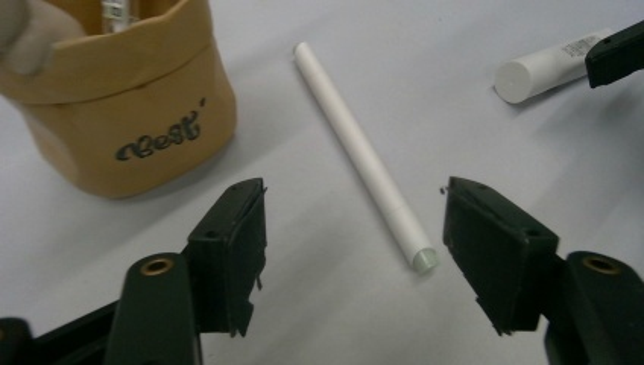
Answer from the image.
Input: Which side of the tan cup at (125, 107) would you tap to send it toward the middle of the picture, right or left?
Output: left
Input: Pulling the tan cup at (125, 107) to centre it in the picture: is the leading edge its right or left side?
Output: right
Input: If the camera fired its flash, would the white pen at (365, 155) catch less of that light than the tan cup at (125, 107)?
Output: yes
